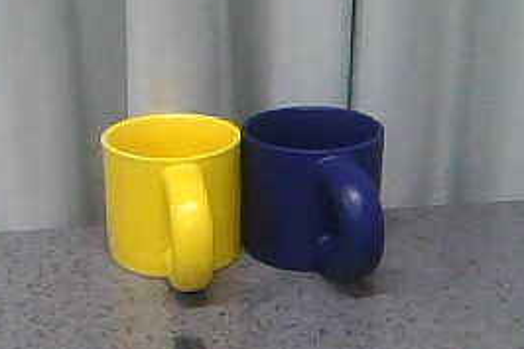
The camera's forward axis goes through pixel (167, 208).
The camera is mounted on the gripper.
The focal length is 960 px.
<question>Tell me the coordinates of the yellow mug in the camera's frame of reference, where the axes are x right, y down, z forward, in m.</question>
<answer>0.003, -0.026, 0.569</answer>
